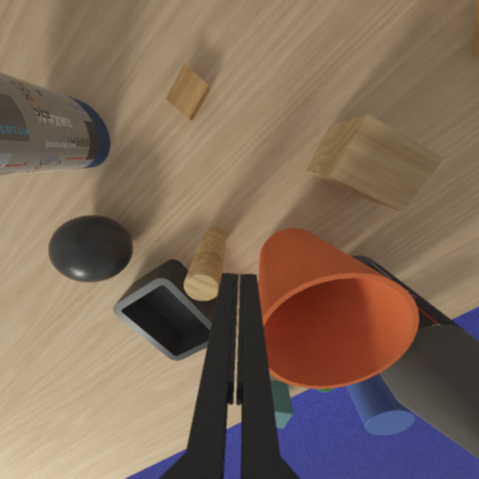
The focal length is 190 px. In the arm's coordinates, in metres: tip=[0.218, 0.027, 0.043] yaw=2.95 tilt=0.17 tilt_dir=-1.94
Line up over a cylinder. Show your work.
Cylinder: at (207, 266)
Where the gripper would land: (237, 214)
Offset right in the picture ~ -0.019 m
Offset up in the picture ~ -0.012 m
Picture right, in the arm's axes = (cos(yaw), sin(yaw)) = (cos(2.95), sin(2.95)) = (-0.982, 0.190)
Picture up, in the arm's axes = (-sin(yaw), cos(yaw)) = (-0.190, -0.982)
Move = offset right * picture right + offset up * picture up = -0.019 * (-0.982, 0.190) + (-0.012) * (-0.190, -0.982) = (0.021, 0.008) m
Goal = tip + move = (0.218, 0.027) + (0.021, 0.008) = (0.239, 0.035) m
Length of the move = sqrt(0.021**2 + 0.008**2) = 0.022 m
Lined up before moving (within 0.02 m)? 0.022 >= 0.02, so no
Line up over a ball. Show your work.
Ball: at (91, 248)
Where the gripper would land: (237, 214)
Offset right in the picture ~ -0.106 m
Offset up in the picture ~ -0.014 m
Picture right, in the arm's axes = (cos(yaw), sin(yaw)) = (cos(2.95), sin(2.95)) = (-0.982, 0.190)
Picture up, in the arm's axes = (-sin(yaw), cos(yaw)) = (-0.190, -0.982)
Move = offset right * picture right + offset up * picture up = -0.106 * (-0.982, 0.190) + (-0.014) * (-0.190, -0.982) = (0.107, -0.006) m
Goal = tip + move = (0.218, 0.027) + (0.107, -0.006) = (0.325, 0.021) m
Length of the move = sqrt(0.107**2 + (-0.006)**2) = 0.107 m
Lined up before moving (within 0.02 m)? 0.107 >= 0.02, so no
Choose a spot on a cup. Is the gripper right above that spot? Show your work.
Cup: at (328, 314)
Where the gripper would land: (237, 214)
Offset right in the picture ~ 0.080 m
Offset up in the picture ~ -0.071 m
Picture right, in the arm's axes = (cos(yaw), sin(yaw)) = (cos(2.95), sin(2.95)) = (-0.982, 0.190)
Picture up, in the arm's axes = (-sin(yaw), cos(yaw)) = (-0.190, -0.982)
Move = offset right * picture right + offset up * picture up = 0.080 * (-0.982, 0.190) + (-0.071) * (-0.190, -0.982) = (-0.065, 0.085) m
Goal = tip + move = (0.218, 0.027) + (-0.065, 0.085) = (0.153, 0.112) m
Length of the move = sqrt((-0.065)**2 + 0.085**2) = 0.107 m
Lined up (within 0.02 m)? 0.107 >= 0.02, so no
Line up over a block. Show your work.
Block: at (374, 162)
Where the gripper would land: (237, 214)
Offset right in the picture ~ 0.083 m
Offset up in the picture ~ 0.051 m
Picture right, in the arm's axes = (cos(yaw), sin(yaw)) = (cos(2.95), sin(2.95)) = (-0.982, 0.190)
Picture up, in the arm's axes = (-sin(yaw), cos(yaw)) = (-0.190, -0.982)
Move = offset right * picture right + offset up * picture up = 0.083 * (-0.982, 0.190) + 0.051 * (-0.190, -0.982) = (-0.091, -0.034) m
Goal = tip + move = (0.218, 0.027) + (-0.091, -0.034) = (0.127, -0.007) m
Length of the move = sqrt((-0.091)**2 + (-0.034)**2) = 0.097 m
Lined up before moving (within 0.02 m)? 0.097 >= 0.02, so no
